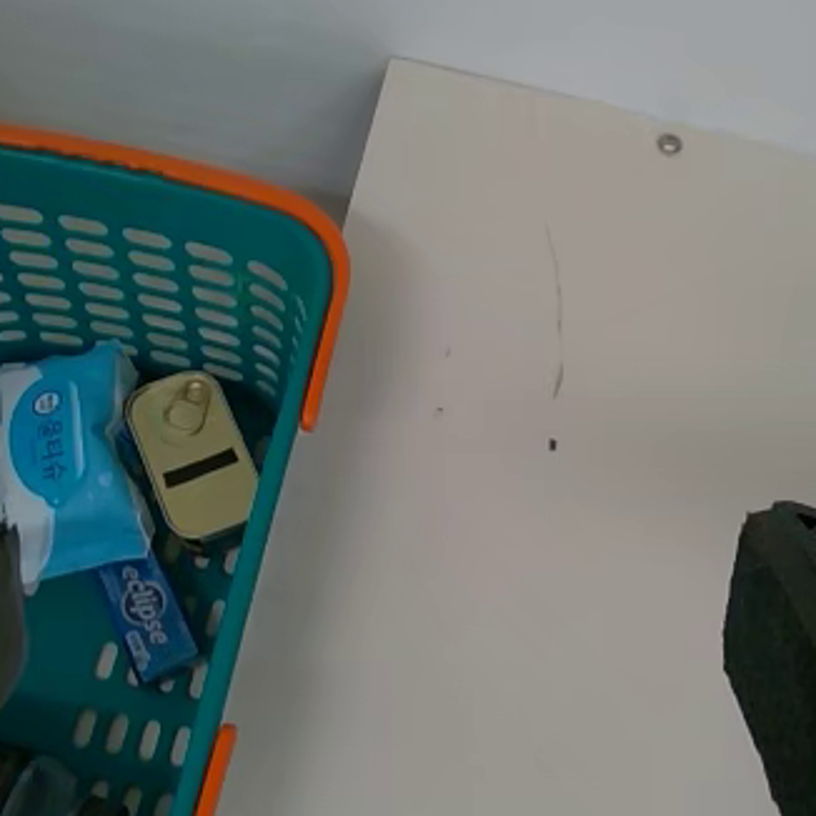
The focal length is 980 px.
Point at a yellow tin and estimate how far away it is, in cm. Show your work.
Location: (191, 454)
Edge pixels: (149, 474), (242, 437)
Size in pixels = sqrt((242 - 149)^2 + (474 - 437)^2) = 100 px
Physical size: about 5.6 cm
Depth = focal length * physical size / size in pixels = 980 * 5.6 / 100 = 54.9 cm
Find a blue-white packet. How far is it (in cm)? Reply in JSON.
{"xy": [68, 461], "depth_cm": 53.9}
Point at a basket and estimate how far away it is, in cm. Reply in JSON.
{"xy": [299, 236], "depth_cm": 46.7}
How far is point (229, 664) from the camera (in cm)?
36.5
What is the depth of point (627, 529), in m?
0.473
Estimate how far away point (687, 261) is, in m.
0.541
